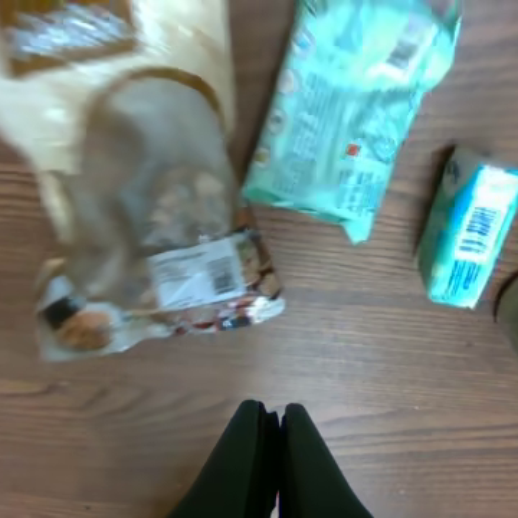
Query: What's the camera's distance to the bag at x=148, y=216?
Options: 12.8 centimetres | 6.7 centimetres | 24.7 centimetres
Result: 24.7 centimetres
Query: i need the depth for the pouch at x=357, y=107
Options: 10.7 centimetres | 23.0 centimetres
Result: 23.0 centimetres
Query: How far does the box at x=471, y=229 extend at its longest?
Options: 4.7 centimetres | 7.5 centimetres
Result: 7.5 centimetres
